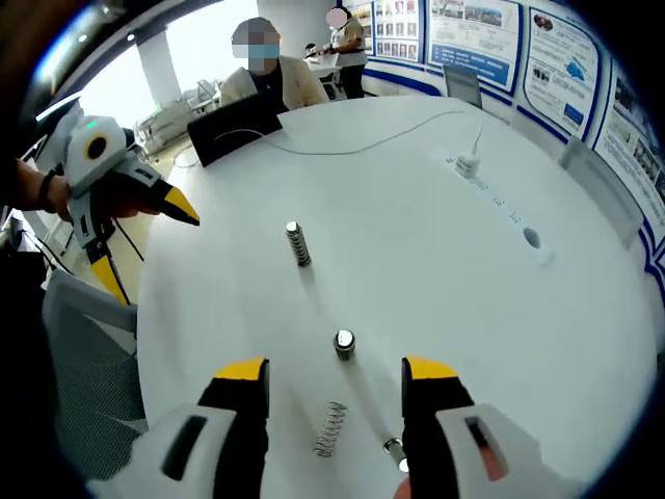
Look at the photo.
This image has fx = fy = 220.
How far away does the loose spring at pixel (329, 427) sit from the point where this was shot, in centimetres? ~14.6 cm.
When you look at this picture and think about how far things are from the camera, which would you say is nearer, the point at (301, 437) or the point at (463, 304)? The point at (301, 437).
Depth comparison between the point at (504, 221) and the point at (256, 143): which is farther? The point at (256, 143).
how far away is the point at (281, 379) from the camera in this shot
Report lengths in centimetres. ~17.4 cm.
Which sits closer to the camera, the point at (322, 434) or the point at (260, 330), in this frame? The point at (322, 434).
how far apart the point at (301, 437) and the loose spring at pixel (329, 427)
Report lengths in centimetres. ~2.7 cm.
